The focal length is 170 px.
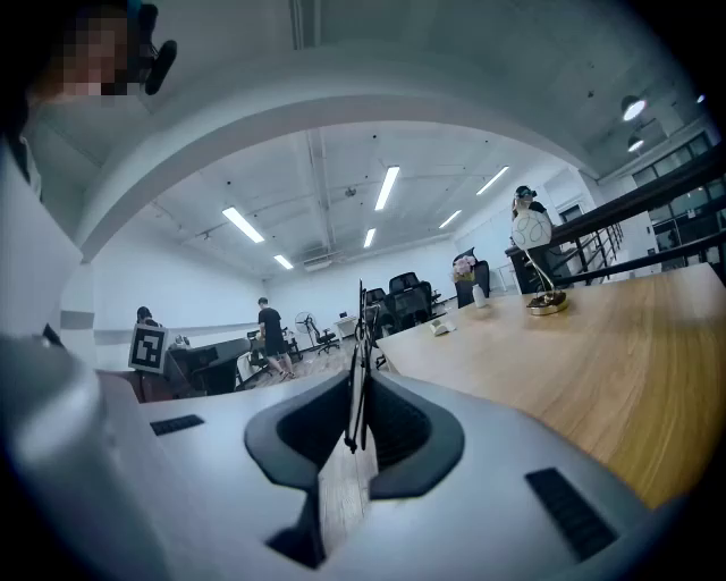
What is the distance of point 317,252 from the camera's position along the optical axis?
600.8 centimetres

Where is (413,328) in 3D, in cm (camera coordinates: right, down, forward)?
(30.9, 24.3, 100.5)

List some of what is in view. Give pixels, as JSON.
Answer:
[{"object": "folded glasses", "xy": [361, 335]}]

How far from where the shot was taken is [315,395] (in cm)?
7.4

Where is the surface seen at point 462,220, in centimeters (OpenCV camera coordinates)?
(364.0, -249.5, 550.3)

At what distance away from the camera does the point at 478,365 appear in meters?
0.349

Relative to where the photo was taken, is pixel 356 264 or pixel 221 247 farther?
pixel 356 264

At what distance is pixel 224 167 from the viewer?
197.7 cm

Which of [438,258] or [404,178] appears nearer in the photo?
[404,178]

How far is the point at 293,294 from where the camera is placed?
5.940 m

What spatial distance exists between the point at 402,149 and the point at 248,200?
330.2cm

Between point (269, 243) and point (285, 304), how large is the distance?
7.652ft

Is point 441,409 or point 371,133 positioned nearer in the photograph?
point 441,409

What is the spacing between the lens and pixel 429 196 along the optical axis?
4.905 m

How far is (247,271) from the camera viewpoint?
17.250ft

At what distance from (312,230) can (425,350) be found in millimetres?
4965

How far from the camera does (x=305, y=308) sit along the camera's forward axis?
5839 millimetres

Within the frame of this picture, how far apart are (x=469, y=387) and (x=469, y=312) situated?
668mm
